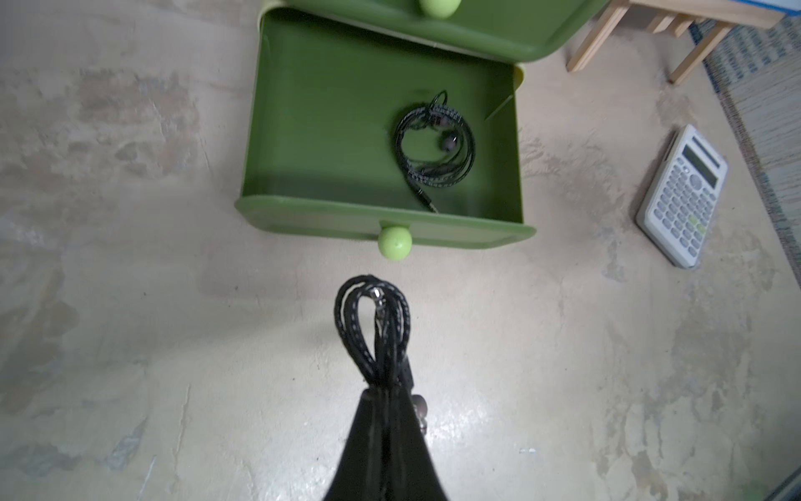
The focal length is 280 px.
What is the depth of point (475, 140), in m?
0.256
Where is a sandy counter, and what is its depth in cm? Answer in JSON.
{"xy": [129, 347], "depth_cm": 17.2}
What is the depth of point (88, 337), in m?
0.167
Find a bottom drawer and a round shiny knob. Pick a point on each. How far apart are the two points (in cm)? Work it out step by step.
Bottom drawer: at (320, 130), depth ≈ 22.5 cm
Round shiny knob: at (394, 242), depth ≈ 18.2 cm
Offset in the image plane ≈ 10.3 cm
Depth offset = 22.5 - 18.2 = 4.3 cm
Straight-line distance = sqrt(offset in the image plane^2 + depth offset^2) = sqrt(10.3^2 + 4.3^2) = 11.2 cm
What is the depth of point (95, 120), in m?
0.190
